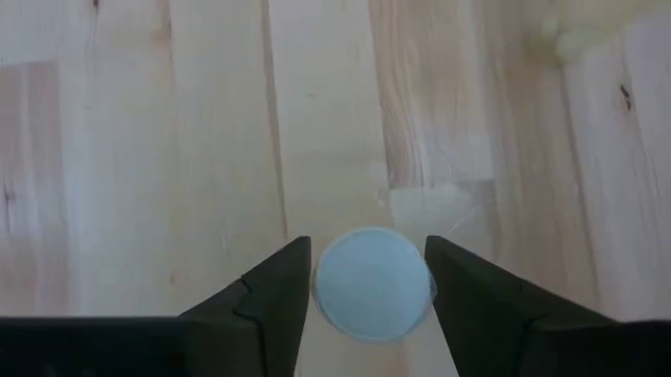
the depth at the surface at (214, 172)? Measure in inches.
5.7 inches
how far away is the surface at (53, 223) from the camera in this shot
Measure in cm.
14.4 centimetres
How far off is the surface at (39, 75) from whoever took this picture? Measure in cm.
15.0 centimetres
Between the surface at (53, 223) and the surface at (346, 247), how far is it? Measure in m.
0.140 metres
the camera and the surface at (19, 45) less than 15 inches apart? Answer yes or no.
yes
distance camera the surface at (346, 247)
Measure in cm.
8.0 centimetres
